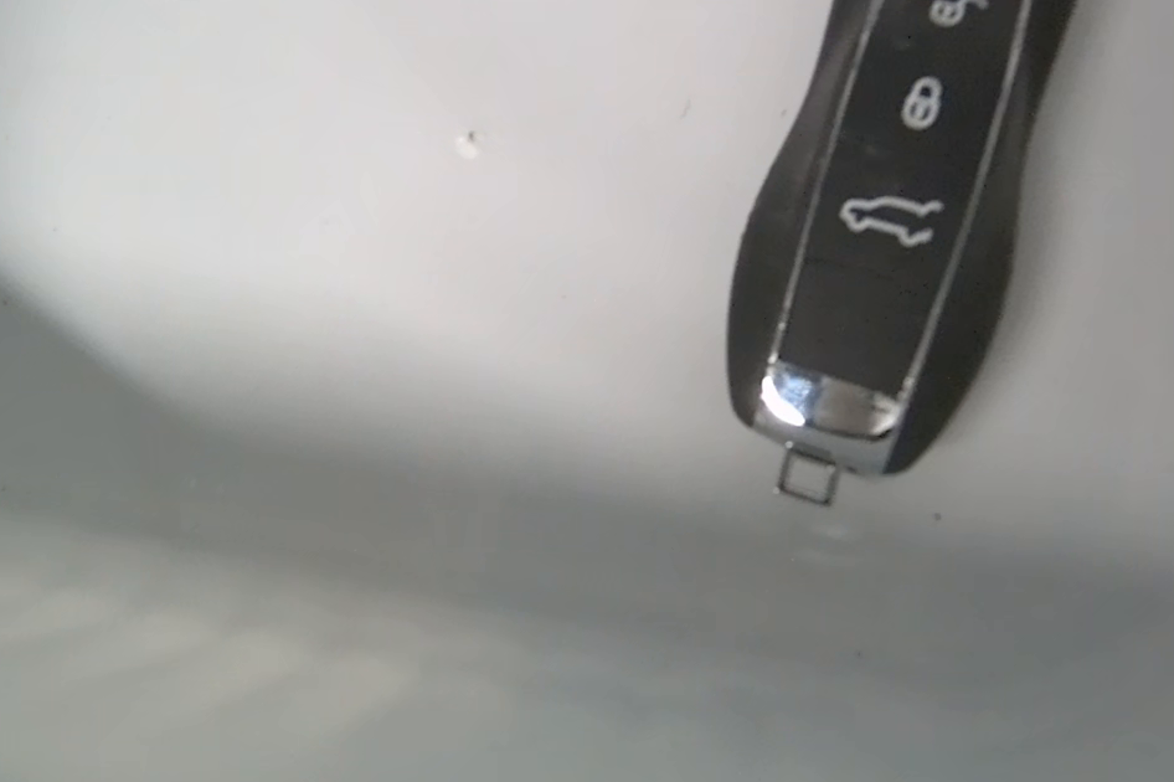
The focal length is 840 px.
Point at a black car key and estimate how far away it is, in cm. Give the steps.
Pixel: (879, 233)
Opposite edges: (794, 125), (1019, 194)
Apparent size = √((1019 − 794)² + (194 − 125)²) = 235 px
True size ≈ 2.8 cm
Distance from the camera = focal length × true size ÷ apparent size = 840 × 2.8 ÷ 235 = 10.0 cm
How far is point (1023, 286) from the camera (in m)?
0.114
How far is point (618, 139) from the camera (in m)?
0.123
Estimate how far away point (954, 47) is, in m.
0.101
